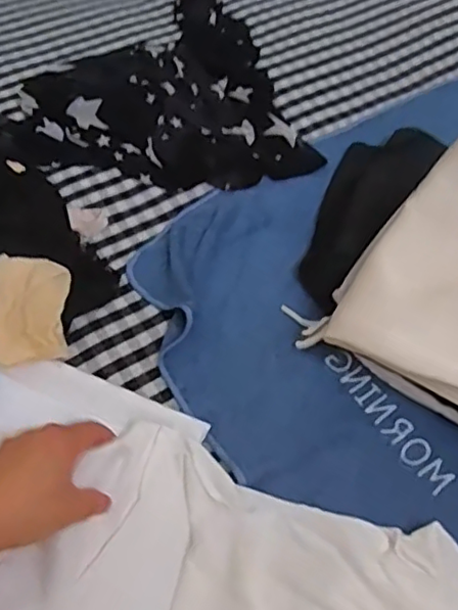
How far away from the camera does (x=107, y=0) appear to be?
0.939 metres

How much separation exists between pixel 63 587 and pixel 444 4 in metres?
0.968

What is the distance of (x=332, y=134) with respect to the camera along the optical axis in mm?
791

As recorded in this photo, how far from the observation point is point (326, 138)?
0.784 meters

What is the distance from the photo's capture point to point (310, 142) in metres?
0.774

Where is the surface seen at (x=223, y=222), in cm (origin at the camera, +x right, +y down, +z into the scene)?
(-0.6, -9.5, 70.0)

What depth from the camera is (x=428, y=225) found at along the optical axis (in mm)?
595

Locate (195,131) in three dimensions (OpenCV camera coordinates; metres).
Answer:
(-0.041, -0.217, 0.757)

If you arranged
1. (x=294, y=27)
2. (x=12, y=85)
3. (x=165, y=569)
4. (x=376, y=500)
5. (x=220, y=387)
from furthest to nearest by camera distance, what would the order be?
(x=294, y=27) > (x=12, y=85) > (x=220, y=387) > (x=376, y=500) > (x=165, y=569)

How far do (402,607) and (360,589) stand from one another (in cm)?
3.3

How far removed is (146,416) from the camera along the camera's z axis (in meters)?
0.556

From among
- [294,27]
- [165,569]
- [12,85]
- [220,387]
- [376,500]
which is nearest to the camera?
[165,569]

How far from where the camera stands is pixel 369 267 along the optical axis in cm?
60.5

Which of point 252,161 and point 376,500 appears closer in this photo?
point 376,500

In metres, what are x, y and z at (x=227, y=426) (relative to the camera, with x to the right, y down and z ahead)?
(-0.001, 0.112, 0.590)

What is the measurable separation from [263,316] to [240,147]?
23.5 centimetres

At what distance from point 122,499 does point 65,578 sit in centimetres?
6.8

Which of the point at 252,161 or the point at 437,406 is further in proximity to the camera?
the point at 252,161

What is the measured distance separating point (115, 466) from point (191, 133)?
0.421 m

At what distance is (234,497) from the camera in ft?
1.746

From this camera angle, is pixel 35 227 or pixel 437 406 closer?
pixel 437 406

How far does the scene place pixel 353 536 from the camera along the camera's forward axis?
20.22 inches

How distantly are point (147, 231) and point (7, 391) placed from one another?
248 millimetres
